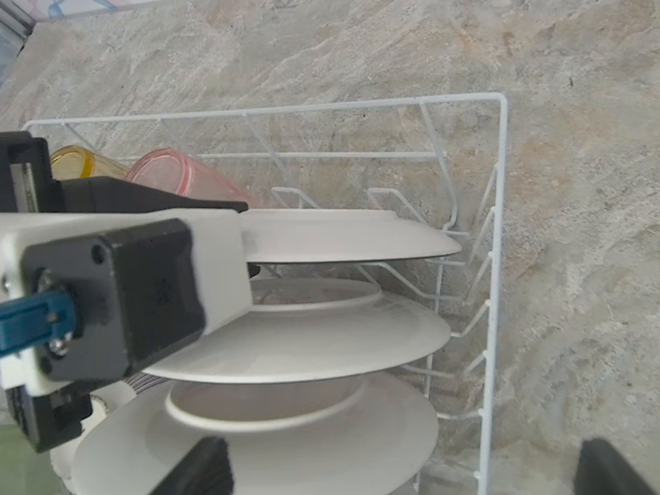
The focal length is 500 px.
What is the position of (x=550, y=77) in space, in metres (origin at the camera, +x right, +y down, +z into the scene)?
(0.196, -0.142, 0.406)

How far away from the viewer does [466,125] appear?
428 mm

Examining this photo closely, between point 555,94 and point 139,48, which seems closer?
point 555,94

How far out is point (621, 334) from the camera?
0.321 m

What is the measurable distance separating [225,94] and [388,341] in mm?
414

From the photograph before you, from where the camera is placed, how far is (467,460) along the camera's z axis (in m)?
0.344

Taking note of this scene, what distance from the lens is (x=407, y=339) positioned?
0.849ft

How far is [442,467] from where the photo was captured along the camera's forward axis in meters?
0.350

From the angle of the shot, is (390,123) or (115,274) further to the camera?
(390,123)

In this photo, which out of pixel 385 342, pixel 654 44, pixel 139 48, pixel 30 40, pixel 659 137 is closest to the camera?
pixel 385 342

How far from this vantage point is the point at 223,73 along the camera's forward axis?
23.35 inches

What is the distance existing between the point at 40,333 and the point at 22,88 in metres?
0.764

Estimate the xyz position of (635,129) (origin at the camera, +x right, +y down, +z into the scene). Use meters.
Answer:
(0.244, -0.087, 0.358)

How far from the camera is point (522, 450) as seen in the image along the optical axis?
330mm

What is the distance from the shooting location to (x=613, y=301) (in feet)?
1.079

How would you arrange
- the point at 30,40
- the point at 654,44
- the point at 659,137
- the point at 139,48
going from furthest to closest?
the point at 30,40 > the point at 139,48 > the point at 654,44 > the point at 659,137

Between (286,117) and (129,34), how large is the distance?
32.5 centimetres

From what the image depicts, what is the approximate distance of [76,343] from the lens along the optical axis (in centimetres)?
13.3

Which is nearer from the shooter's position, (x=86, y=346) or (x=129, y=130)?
(x=86, y=346)

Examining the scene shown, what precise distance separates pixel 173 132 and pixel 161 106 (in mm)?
50

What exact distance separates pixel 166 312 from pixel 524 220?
313 mm

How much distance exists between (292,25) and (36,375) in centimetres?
51.4

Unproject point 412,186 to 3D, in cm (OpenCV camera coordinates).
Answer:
(7.4, -5.2, 43.2)
